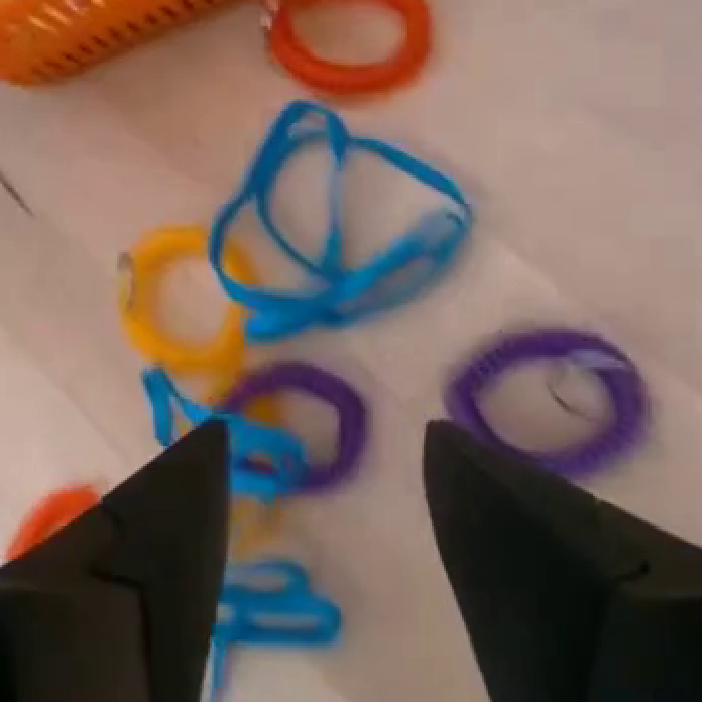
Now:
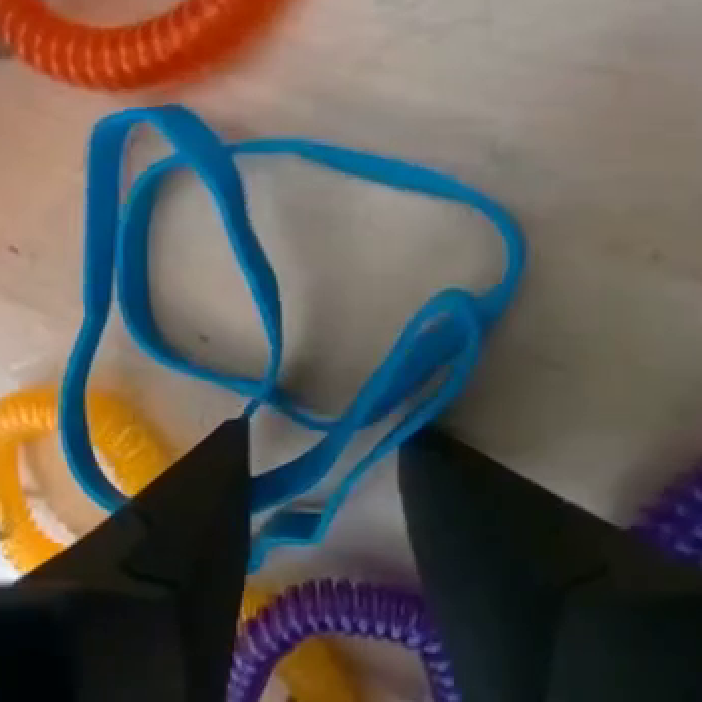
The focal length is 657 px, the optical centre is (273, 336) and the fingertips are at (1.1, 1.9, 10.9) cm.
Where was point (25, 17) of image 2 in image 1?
[284, 35]
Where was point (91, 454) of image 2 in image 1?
[222, 267]
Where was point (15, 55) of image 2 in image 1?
[273, 50]
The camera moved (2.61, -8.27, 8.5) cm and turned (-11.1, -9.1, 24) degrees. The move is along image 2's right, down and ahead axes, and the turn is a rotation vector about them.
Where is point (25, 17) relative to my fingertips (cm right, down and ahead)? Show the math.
Same point in image 1: (284, 35)
Lens distortion: small
Without the rotation = (284, 35) rotated by (11.1, 9.1, -24) degrees = (227, -130)
Shift in x = 227 - 25 = 202 px
Pixels from centre = 227 - 273 = -46 px
Depth = (focal length * move right - pixels from centre * move ahead) / shift = (657 * 2.61 - (-46) * 8.5) / 202 = (1714.77 - (-391)) / 202 = 2105.77 / 202 = 10.4 cm
Right of the camera = (x - centre x) * depth / focal length = (25 - 273) * 10.4 / 657 = -3.9 cm
Down from the camera = (y - centre y) * depth / focal length = (17 - 336) * 10.4 / 657 = -5.0 cm
From the fingertips = (right, down, depth) - fingertips = (-3.9, -5.0, 10.4) - (1.1, 1.9, 10.9) = (-5.0, -6.9, -0.5) cm
Between the fingers? no
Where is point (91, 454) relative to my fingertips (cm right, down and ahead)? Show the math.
Same point in image 1: (222, 267)
Lens distortion: small
Without the rotation = (222, 267) rotated by (11.1, 9.1, -24) degrees = (272, 144)
Shift in y = 144 - 454 = -310 px
Pixels from centre = 144 - 336 = -192 px
Depth = (focal length * move down - pixels from centre * move ahead) / shift = (657 * (-8.27) - (-192) * 8.5) / (-310) = (-5433.39 - (-1632)) / (-310) = -3801.39 / (-310) = 12.3 cm
Right of the camera = (x - centre x) * depth / focal length = (91 - 273) * 12.3 / 657 = -3.4 cm
Down from the camera = (y - centre y) * depth / focal length = (454 - 336) * 12.3 / 657 = 2.2 cm
From the fingertips = (right, down, depth) - fingertips = (-3.4, 2.2, 12.3) - (1.1, 1.9, 10.9) = (-4.5, 0.3, 1.4) cm
Between the fingers? maybe
